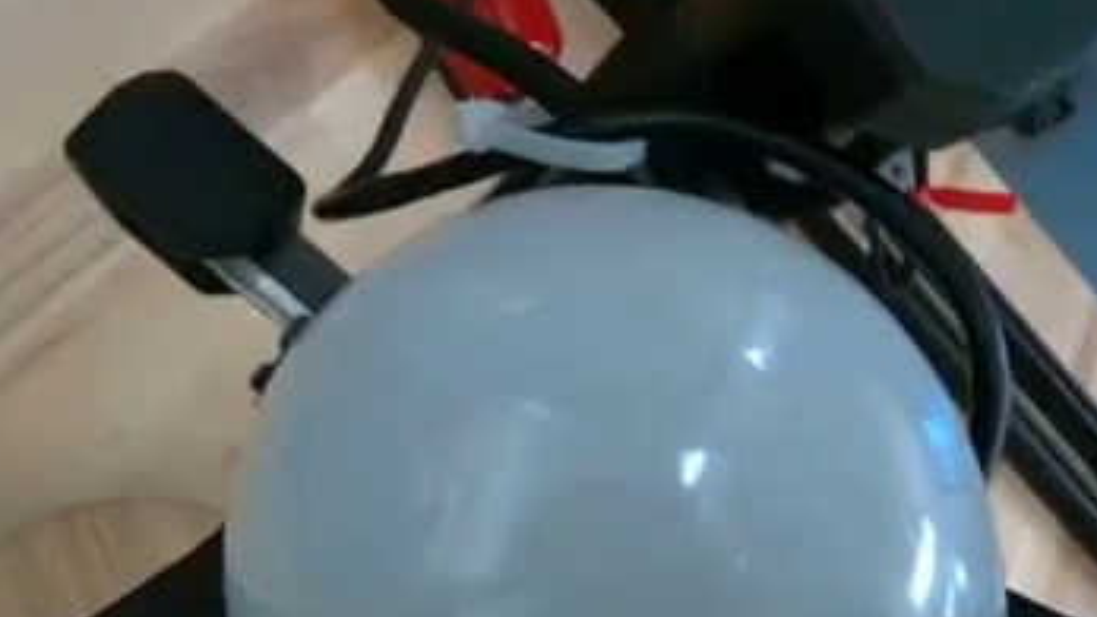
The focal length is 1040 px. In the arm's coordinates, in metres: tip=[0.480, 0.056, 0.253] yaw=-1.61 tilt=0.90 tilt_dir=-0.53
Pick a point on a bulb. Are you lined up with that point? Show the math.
Bulb: pixel (618, 605)
Spot straight below the gripper: (571, 547)
Error right in the picture ≈ -0.020 m (measured parallel to the ground, though from here the point appears right of the landing spot)
Error up in the picture ≈ -0.014 m
Picture right, in the arm's axes = (cos(yaw), sin(yaw)) = (cos(-1.61), sin(-1.61)) = (-0.039, -0.999)
Picture up, in the arm's axes = (-sin(yaw), cos(yaw)) = (0.999, -0.039)
Move = error right × picture right + error up × picture up = -0.020 × (-0.039, -0.999) + (-0.014) × (0.999, -0.039) = (-0.013, 0.021) m
Target = tip + move = (0.480, 0.056) + (-0.013, 0.021) = (0.467, 0.077) m
Length of the move = √((-0.013)² + 0.021²) = 0.025 m
Lined up (within 0.02 m)? 0.025 ≥ 0.02, so no
